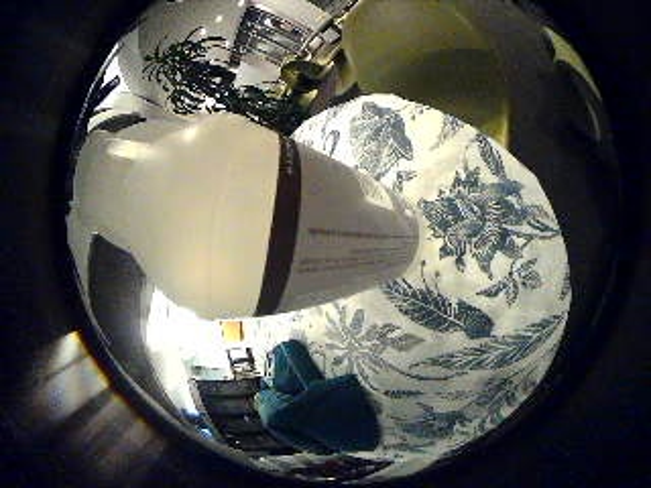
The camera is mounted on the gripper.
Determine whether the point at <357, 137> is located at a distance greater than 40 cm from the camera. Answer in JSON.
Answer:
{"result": false}
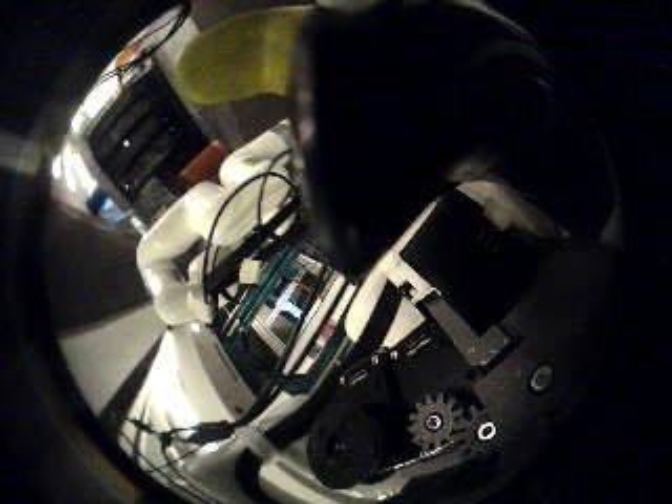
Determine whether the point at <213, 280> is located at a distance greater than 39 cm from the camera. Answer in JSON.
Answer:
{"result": false}
